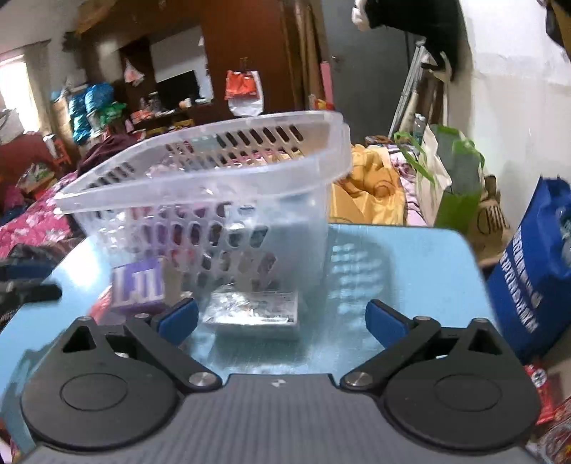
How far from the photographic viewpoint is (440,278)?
21.8 centimetres

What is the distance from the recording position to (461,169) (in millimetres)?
560

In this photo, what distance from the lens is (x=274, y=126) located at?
29.1cm

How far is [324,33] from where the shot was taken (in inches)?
76.45

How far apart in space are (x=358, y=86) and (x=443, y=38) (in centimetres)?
157.4

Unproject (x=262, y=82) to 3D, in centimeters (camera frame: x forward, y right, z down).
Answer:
(210.1, -18.2, -140.4)

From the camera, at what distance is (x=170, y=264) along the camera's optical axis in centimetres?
19.8

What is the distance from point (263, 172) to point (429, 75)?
166.5 centimetres

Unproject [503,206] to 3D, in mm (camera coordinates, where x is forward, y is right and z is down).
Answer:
(664, 748, -106)

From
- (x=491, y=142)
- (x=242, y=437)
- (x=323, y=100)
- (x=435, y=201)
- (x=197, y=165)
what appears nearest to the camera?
(x=242, y=437)

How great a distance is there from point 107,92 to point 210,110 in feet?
4.731

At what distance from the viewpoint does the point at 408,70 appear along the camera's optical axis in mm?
1958

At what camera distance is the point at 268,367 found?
17.7 centimetres

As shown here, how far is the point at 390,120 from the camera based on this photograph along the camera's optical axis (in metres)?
2.273

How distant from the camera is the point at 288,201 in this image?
0.514 ft

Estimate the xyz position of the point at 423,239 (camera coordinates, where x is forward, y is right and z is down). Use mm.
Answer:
(266, 156, 2)

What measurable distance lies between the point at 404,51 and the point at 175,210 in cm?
271.3

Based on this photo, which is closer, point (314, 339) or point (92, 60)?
point (314, 339)

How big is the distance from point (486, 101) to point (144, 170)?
109.7 cm

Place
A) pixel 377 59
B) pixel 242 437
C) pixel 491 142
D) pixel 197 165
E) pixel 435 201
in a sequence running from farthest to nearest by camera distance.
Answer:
pixel 377 59 → pixel 491 142 → pixel 435 201 → pixel 197 165 → pixel 242 437

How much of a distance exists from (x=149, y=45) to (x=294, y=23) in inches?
74.82

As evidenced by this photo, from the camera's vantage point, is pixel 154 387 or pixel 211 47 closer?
pixel 154 387
